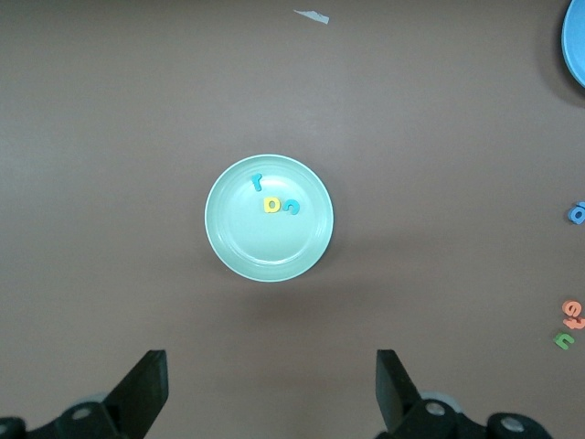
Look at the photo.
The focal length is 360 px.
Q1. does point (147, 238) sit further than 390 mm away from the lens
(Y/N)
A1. Y

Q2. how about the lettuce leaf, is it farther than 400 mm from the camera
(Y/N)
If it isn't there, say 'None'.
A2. None

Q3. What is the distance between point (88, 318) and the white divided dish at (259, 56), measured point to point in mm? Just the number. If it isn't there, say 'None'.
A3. None

